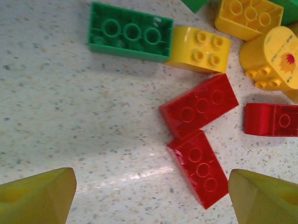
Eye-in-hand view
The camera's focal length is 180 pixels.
[request] Give an estimate of the overall length of the green brick at pixel (130, 32). Answer in centimetres.
[reply] around 6 cm
[request] How wide do my fingers need to spread to hold the green brick at pixel (130, 32), in centimetres?
[reply] around 3 cm
[request] Measure how far the worktop at pixel (56, 107) and the yellow brick at pixel (197, 49) are from each other. Answer in centimetres.
[reply] around 13 cm
